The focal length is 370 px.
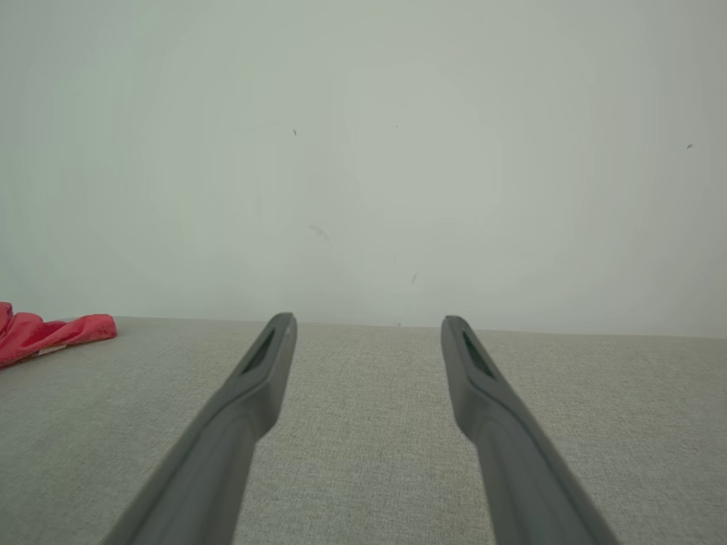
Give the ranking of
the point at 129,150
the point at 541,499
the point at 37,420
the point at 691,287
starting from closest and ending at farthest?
the point at 541,499 < the point at 37,420 < the point at 691,287 < the point at 129,150

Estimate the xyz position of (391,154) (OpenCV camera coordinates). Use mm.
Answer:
(40, -174, 550)

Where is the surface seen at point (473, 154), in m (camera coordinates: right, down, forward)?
(0.156, -0.167, 0.524)

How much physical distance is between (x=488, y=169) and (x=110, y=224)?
691mm

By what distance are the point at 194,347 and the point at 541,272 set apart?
487mm

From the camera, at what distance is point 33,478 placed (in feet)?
0.81

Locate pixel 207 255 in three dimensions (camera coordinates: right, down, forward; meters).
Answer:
(-0.285, -0.030, 0.685)

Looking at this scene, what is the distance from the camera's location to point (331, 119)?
55.3 centimetres

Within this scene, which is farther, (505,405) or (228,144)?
(228,144)

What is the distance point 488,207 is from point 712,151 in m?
0.29

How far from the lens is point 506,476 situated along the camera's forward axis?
6.6cm

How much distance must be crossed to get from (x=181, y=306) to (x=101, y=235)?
0.684 feet

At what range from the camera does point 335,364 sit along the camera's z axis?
0.36 meters

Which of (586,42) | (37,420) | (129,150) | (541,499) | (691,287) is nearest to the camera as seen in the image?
(541,499)

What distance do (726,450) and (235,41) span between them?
708 mm

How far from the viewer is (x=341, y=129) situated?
555mm

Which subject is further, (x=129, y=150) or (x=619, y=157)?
(x=129, y=150)

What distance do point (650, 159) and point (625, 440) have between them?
402mm

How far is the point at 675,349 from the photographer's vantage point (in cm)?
36.8

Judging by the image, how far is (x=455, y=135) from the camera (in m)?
0.52

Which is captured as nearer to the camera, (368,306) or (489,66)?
(489,66)

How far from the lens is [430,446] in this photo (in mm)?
251

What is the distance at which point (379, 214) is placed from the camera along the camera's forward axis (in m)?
0.59
